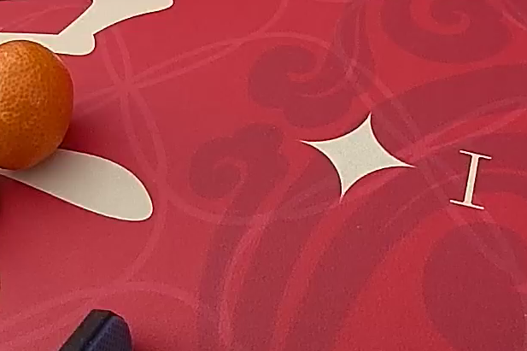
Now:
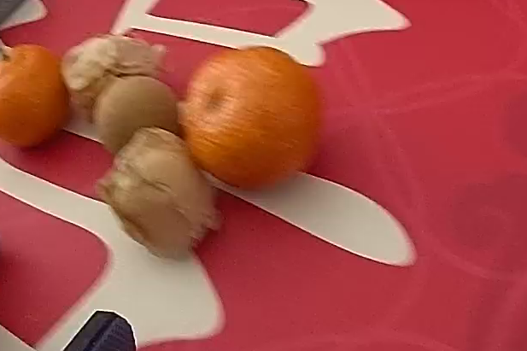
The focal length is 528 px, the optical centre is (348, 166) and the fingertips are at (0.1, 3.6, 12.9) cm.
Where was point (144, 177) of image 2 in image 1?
out of view
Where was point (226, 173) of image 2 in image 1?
out of view
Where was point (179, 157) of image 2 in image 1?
out of view
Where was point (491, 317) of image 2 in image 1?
[223, 260]
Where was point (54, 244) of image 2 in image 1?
out of view
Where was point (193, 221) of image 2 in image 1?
out of view
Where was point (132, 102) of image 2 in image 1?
out of view
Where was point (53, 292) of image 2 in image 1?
out of view
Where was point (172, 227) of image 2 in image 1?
out of view
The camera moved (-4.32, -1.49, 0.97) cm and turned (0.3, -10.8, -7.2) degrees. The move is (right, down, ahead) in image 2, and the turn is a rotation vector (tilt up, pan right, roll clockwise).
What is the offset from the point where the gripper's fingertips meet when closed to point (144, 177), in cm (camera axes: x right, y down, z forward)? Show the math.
Match in image 1: out of view, so can't triangulate
Depth by eye ≈ 12.0 cm
Right of the camera ≈ -4.9 cm
Down from the camera ≈ 0.3 cm
Offset = (right, down, depth) - fingertips = (-4.9, 0.3, 12.0) - (0.1, 3.6, 12.9) = (-5.0, -3.3, -0.9) cm
Between the fingers? no
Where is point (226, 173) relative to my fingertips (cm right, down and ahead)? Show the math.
Match in image 1: out of view, so can't triangulate
Depth by eye ≈ 12.9 cm
Right of the camera = (x - centre x) * depth / focal length = (226 - 348) * 12.9 / 528 = -3.0 cm
Down from the camera = (y - centre y) * depth / focal length = (173 - 166) * 12.9 / 528 = 0.2 cm
Offset = (right, down, depth) - fingertips = (-3.0, 0.2, 12.9) - (0.1, 3.6, 12.9) = (-3.1, -3.4, 0.0) cm
Between the fingers? no
